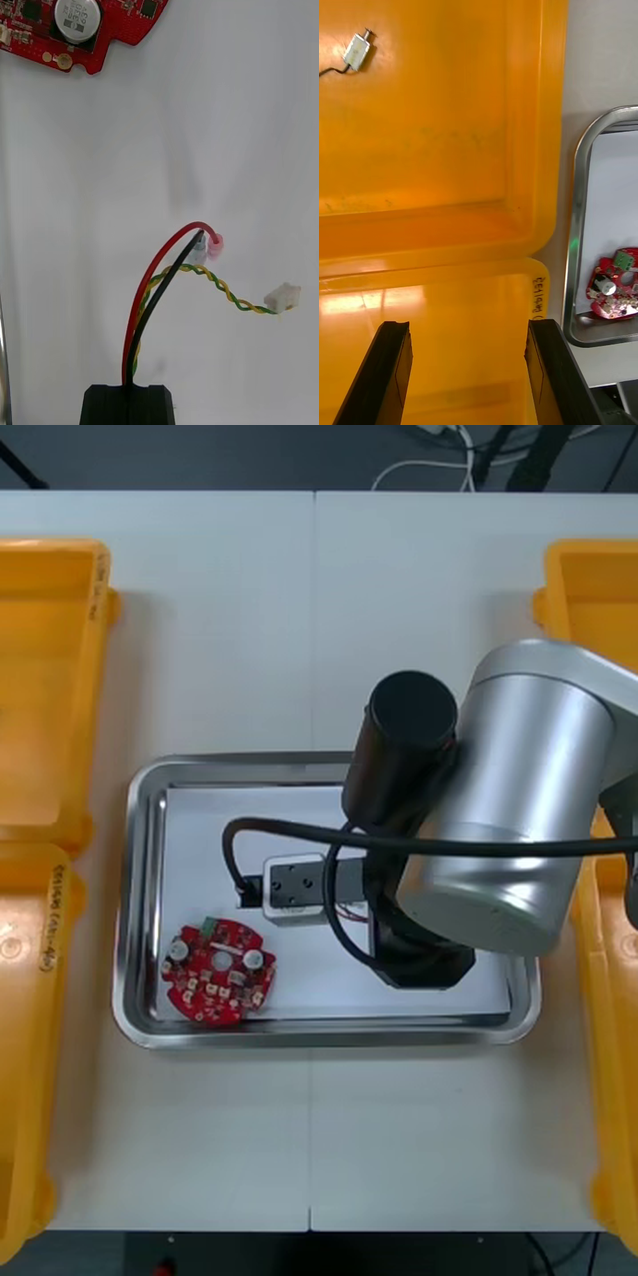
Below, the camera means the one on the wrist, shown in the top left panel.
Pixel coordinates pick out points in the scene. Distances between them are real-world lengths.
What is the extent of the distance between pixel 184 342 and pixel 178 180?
8.3 centimetres

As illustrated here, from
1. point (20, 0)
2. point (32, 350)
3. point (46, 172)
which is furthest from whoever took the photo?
point (32, 350)

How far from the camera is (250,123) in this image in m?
0.160

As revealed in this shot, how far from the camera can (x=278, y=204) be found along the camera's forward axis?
170mm

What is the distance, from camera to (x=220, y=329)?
0.603 feet

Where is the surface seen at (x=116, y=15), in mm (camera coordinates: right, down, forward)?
(-17, -77, 142)

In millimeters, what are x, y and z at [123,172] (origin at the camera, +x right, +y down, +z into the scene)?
(-16, -17, 161)

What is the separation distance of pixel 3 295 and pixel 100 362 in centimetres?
6.0

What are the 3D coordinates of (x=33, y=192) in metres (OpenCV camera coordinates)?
(-0.057, -0.009, 0.160)

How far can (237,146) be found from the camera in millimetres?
162

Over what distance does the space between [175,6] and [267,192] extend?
0.087 m

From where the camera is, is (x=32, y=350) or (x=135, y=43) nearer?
(x=135, y=43)

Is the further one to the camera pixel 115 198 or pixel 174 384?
pixel 174 384

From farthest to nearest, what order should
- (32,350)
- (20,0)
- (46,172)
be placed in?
(32,350), (46,172), (20,0)

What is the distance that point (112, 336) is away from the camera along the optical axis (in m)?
0.181

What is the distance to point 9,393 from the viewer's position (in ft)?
0.606

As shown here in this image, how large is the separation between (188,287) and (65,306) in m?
0.061

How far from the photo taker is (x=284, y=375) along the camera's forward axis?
193mm

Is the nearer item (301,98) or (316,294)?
(301,98)

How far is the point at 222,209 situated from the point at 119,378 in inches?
4.04

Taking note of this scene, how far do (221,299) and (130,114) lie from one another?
9.7cm

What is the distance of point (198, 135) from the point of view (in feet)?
0.523

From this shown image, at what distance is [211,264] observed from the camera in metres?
0.175
